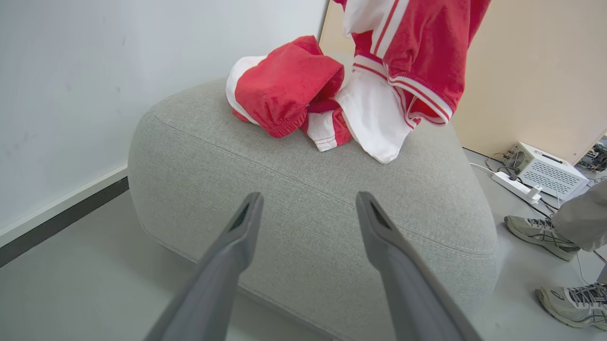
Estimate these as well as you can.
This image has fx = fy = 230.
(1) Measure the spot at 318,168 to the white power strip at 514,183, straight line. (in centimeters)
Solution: approx 134.0 centimeters
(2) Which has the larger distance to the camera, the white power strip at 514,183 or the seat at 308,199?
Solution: The white power strip is further.
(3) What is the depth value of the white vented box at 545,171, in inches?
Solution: Looks like 44.3 inches.
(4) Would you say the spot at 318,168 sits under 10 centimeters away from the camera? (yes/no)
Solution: no
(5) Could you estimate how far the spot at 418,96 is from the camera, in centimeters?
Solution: The spot at 418,96 sits about 28.3 centimeters away.
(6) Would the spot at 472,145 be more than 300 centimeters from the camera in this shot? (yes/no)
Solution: no
